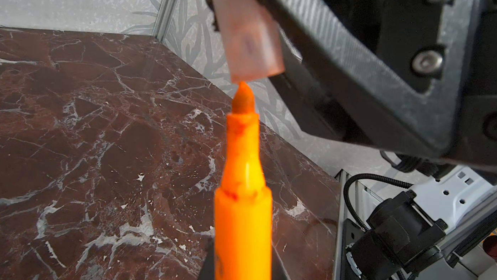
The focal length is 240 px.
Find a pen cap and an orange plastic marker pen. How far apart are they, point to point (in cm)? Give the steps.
Pen cap: at (248, 28), depth ≈ 6.1 cm
Orange plastic marker pen: at (243, 206), depth ≈ 5.6 cm
Offset in the image plane ≈ 4.1 cm
Depth offset = 6.1 − 5.6 = 0.5 cm
Total distance = √(offset in the image plane² + depth offset²) = √(4.1² + 0.5²) = 4.1 cm
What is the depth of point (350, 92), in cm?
6.9
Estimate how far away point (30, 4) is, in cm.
49.7
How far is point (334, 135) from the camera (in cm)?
10.4
